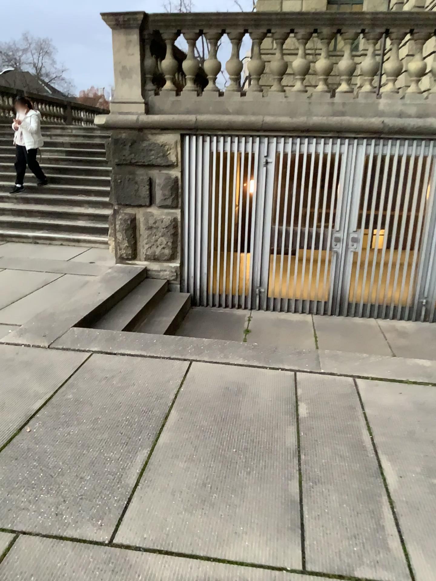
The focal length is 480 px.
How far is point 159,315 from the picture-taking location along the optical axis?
15.9ft

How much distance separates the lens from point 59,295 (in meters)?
4.80

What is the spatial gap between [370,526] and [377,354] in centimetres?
189

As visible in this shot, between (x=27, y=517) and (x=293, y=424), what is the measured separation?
1434 millimetres

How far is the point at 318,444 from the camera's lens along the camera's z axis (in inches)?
100

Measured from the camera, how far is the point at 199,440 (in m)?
2.55

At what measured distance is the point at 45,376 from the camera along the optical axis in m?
3.16

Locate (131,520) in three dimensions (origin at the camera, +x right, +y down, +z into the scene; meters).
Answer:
(-0.35, 0.97, 1.98)

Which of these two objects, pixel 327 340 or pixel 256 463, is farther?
pixel 327 340

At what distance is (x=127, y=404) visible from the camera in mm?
2873

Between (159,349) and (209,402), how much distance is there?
84 centimetres

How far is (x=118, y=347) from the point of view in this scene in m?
3.67

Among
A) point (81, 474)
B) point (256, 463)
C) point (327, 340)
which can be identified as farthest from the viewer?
point (327, 340)

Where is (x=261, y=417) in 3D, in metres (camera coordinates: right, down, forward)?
(0.26, 0.77, 2.79)

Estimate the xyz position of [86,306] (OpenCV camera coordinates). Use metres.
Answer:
(-1.23, 0.21, 4.55)

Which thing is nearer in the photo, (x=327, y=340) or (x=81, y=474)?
(x=81, y=474)

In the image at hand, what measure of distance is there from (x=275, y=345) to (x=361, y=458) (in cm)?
149

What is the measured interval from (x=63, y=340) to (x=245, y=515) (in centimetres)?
223

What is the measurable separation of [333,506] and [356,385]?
3.92ft

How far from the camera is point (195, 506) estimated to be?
2.08 metres

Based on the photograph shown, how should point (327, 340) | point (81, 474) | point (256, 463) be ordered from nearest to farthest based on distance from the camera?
point (81, 474) < point (256, 463) < point (327, 340)

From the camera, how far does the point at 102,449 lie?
2.43 m
